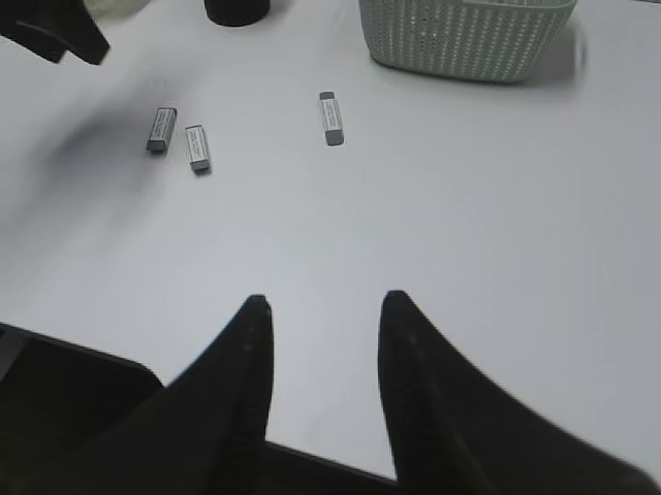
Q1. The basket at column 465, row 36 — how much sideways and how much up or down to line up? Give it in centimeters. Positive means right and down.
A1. 13, -4

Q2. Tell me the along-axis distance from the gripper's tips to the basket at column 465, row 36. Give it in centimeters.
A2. 38

